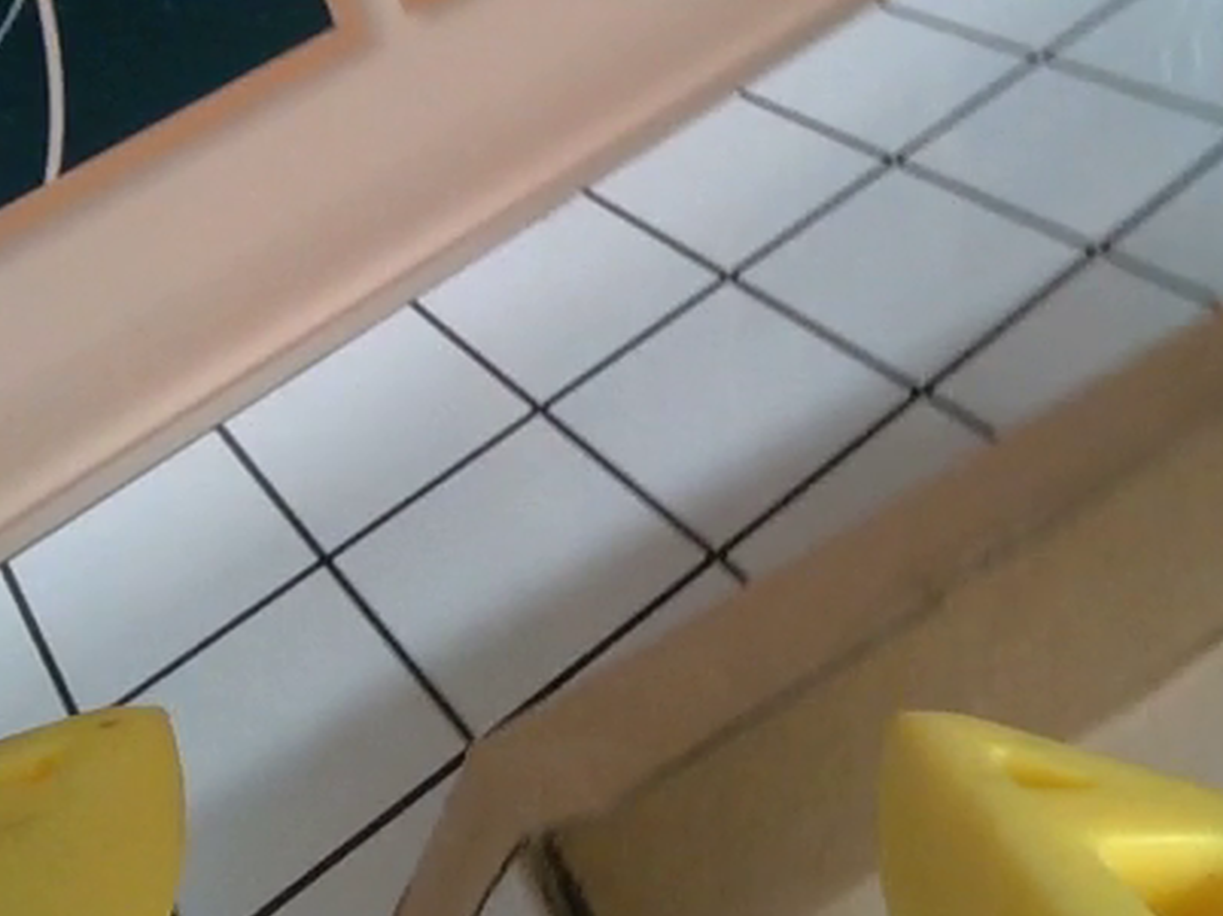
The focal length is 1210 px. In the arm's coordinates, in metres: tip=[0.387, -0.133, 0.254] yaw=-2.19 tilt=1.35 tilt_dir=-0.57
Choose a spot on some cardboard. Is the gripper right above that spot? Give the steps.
Cardboard: at (1178, 485)
Spot straight below the gripper: below the image
Gap right in the image ≈ 0.085 m
Gap up in the image ≈ 0.075 m
Image right, in the arm's axes = (cos(yaw), sin(yaw)) = (cos(-2.19), sin(-2.19)) = (-0.580, -0.814)
Image up, in the arm's axes = (-sin(yaw), cos(yaw)) = (0.814, -0.580)
Move = gap right × image right + gap up × image up = 0.085 × (-0.580, -0.814) + 0.075 × (0.814, -0.580) = (0.012, -0.113) m
Target = tip + move = (0.387, -0.133) + (0.012, -0.113) = (0.399, -0.246) m
Length of the move = √(0.012² + (-0.113)²) = 0.114 m
Lined up (within 0.02 m)? 0.114 ≥ 0.02, so no
